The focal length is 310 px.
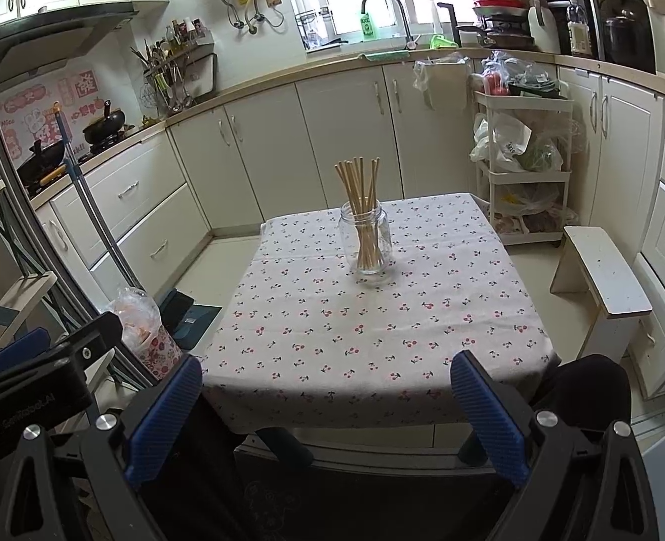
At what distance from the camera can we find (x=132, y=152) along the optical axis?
1132 millimetres

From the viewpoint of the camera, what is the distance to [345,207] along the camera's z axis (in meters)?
0.51

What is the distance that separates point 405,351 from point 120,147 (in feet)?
4.63

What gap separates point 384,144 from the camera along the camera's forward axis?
1226mm

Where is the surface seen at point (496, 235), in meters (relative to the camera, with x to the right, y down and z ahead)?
(0.319, -0.068, 0.538)

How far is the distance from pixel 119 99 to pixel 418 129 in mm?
1898

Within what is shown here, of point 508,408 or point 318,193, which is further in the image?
point 318,193

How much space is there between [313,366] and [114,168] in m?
1.26

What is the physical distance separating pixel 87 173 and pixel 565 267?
5.946 feet

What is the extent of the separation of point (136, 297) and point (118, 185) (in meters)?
0.62

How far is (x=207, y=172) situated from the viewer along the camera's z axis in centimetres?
148.6

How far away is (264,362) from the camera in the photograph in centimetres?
42.2

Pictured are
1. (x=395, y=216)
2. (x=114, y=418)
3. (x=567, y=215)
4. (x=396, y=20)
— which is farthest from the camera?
(x=396, y=20)

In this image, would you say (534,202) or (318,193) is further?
(318,193)

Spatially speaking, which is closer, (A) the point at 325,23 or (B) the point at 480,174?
(B) the point at 480,174

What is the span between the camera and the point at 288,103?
1185 millimetres

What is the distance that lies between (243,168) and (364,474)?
139.5 cm

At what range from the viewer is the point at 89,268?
948 mm

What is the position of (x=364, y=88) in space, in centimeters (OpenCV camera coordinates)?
(13.1, -73.6, 108.6)

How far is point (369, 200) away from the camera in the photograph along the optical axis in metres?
0.50

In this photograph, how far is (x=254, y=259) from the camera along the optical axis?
25.96 inches

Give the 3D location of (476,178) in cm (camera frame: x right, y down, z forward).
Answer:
(62.3, -39.9, 118.8)

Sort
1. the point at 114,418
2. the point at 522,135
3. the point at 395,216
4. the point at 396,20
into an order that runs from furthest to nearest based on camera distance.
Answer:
the point at 396,20 → the point at 522,135 → the point at 395,216 → the point at 114,418
